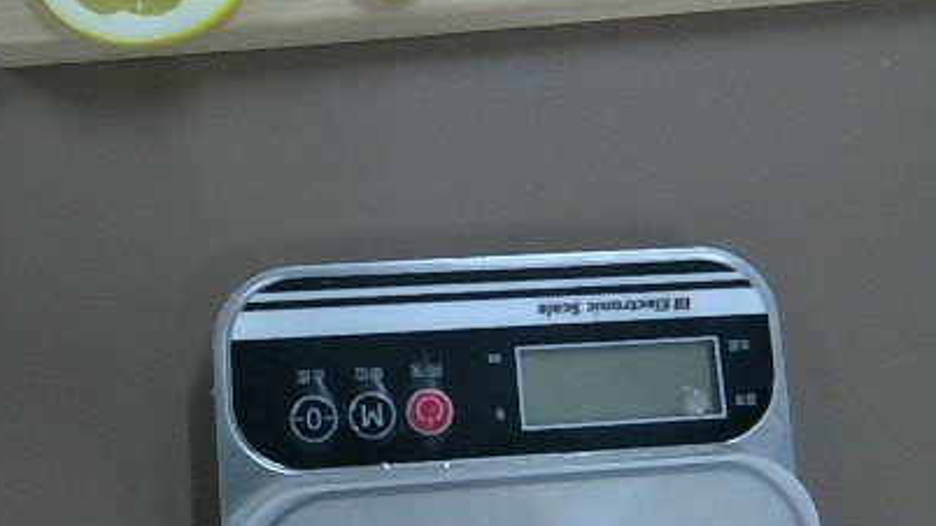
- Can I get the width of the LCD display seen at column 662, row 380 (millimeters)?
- 20 mm
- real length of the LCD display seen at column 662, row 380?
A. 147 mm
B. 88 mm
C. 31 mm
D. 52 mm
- D. 52 mm
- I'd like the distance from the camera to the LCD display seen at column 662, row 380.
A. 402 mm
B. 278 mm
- B. 278 mm
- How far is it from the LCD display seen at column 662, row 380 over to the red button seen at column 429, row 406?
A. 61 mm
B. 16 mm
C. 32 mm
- A. 61 mm
